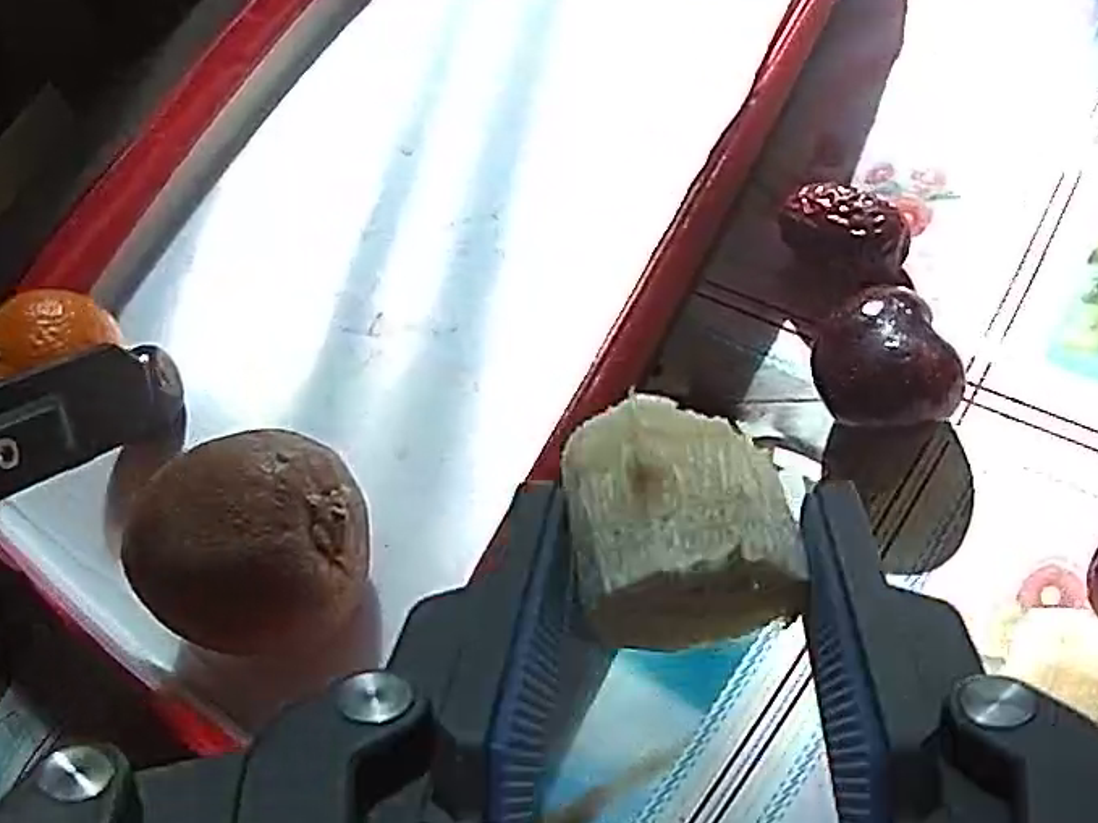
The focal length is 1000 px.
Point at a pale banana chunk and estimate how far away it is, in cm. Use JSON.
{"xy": [684, 531], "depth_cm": 11.2}
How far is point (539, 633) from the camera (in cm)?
9.3
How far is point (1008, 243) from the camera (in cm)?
21.2
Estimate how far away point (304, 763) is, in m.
0.068
